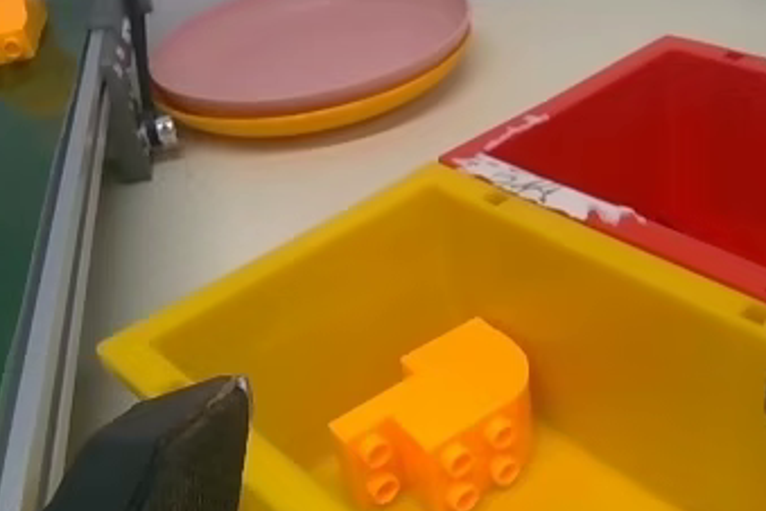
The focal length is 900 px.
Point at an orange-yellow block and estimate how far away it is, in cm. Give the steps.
Pixel: (446, 432)
Edge pixels: (351, 487), (527, 376)
Span in the image = √((527 − 351)² + (487 − 376)²) = 208 px
True span ≈ 6.4 cm
Depth = focal length × true span ÷ span in the image = 900 × 6.4 ÷ 208 = 27.7 cm
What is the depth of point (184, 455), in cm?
8.1
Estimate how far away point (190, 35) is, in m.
0.587
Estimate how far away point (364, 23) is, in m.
0.595
